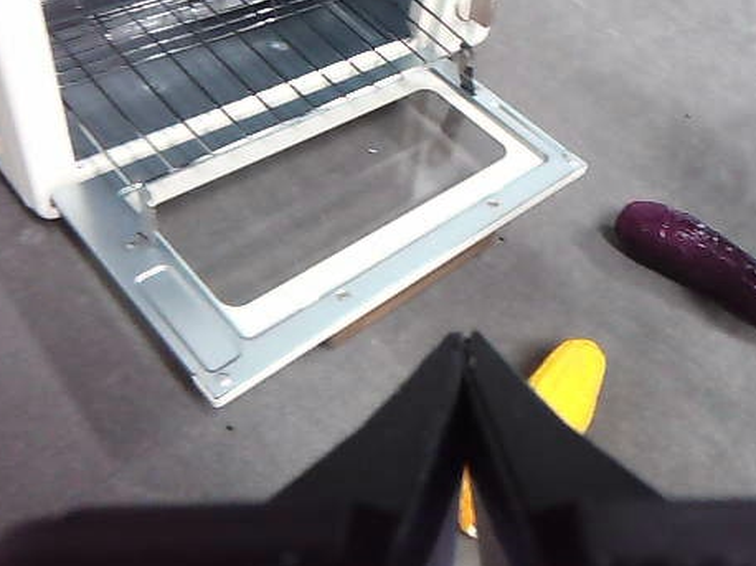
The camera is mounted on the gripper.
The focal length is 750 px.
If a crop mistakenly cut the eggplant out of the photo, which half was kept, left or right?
left

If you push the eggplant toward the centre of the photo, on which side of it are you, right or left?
right

